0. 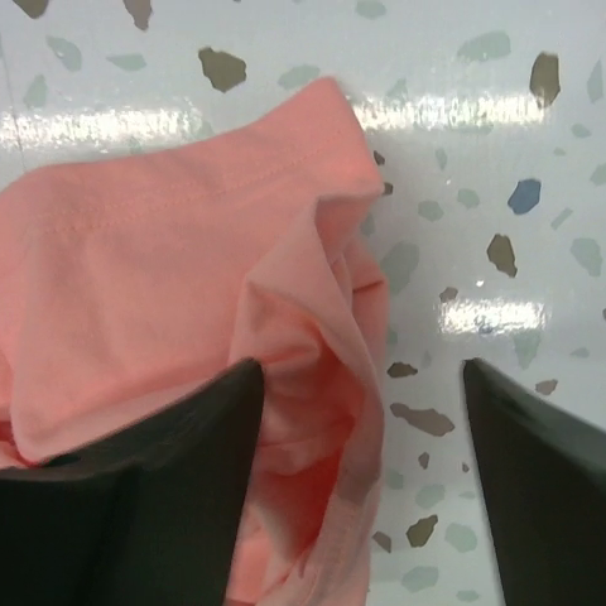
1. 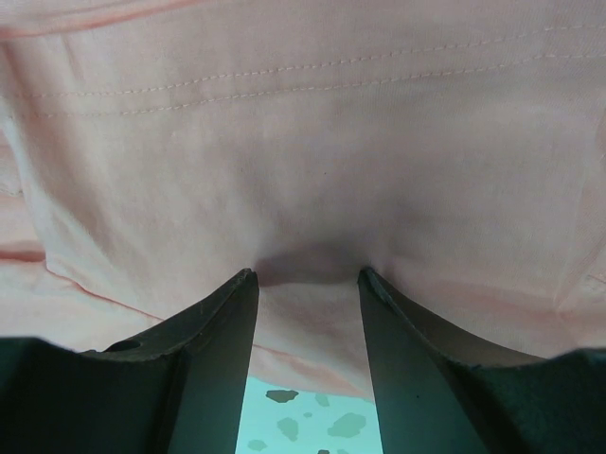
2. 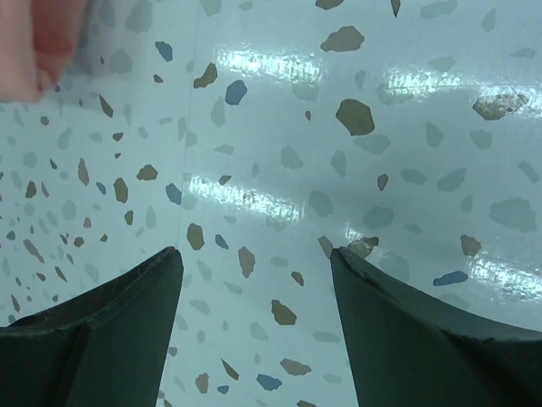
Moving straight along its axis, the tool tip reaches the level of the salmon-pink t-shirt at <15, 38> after 4.3 in.
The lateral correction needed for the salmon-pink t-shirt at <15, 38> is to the left.
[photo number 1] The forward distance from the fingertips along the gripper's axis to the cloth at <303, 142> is 0.9 in.
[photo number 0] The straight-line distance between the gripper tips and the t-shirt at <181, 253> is 3.3 in.
